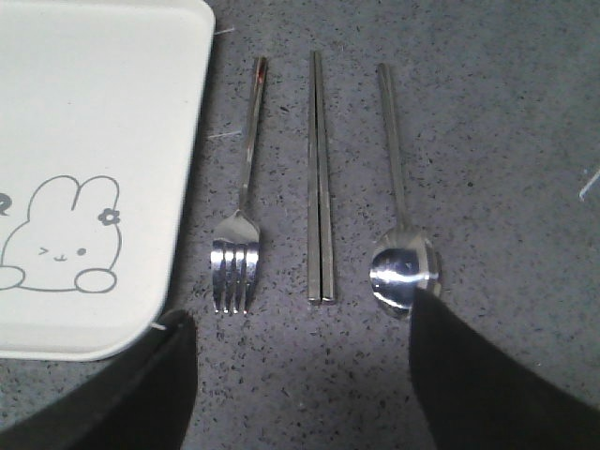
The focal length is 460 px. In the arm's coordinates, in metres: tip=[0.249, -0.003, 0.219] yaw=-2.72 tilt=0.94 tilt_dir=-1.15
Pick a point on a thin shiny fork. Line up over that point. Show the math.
Thin shiny fork: pixel (234, 255)
Spot straight below the gripper: (308, 418)
Offset right in the image ~ -0.037 m
Offset up in the image ~ 0.077 m
Image right, in the arm's axes = (cos(yaw), sin(yaw)) = (cos(-2.72), sin(-2.72)) = (-0.912, -0.409)
Image up, in the arm's axes = (-sin(yaw), cos(yaw)) = (0.409, -0.912)
Move = offset right * image right + offset up * image up = -0.037 * (-0.912, -0.409) + 0.077 * (0.409, -0.912) = (0.065, -0.055) m
Target = tip + move = (0.249, -0.003) + (0.065, -0.055) = (0.314, -0.058) m
Length of the move = sqrt(0.065**2 + (-0.055)**2) = 0.085 m
Already lined up (within 0.02 m)? 0.085 >= 0.02, so no
